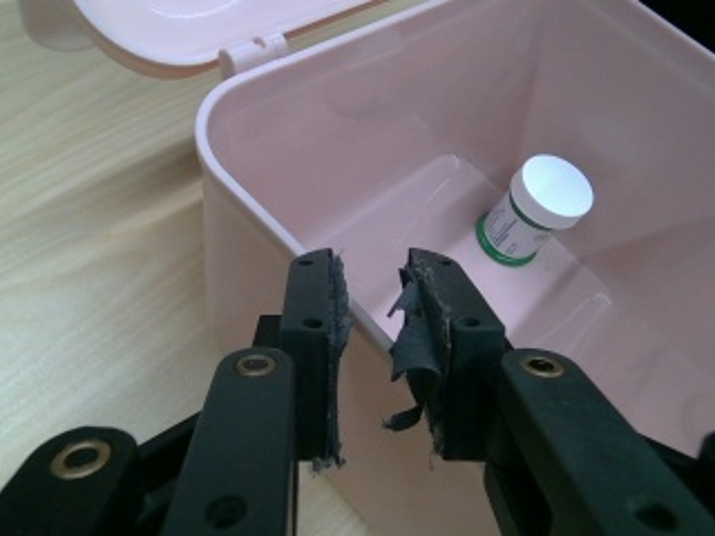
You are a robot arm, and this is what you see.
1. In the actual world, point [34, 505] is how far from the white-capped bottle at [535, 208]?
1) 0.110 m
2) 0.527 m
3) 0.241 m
3
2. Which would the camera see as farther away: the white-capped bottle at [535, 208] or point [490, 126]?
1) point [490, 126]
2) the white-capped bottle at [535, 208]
1
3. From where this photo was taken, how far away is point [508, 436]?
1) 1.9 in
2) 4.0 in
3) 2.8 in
3
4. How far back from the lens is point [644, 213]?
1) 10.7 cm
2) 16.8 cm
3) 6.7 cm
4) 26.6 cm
4
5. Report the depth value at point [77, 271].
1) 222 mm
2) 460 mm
1
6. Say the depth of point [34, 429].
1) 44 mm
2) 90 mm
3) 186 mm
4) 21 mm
3
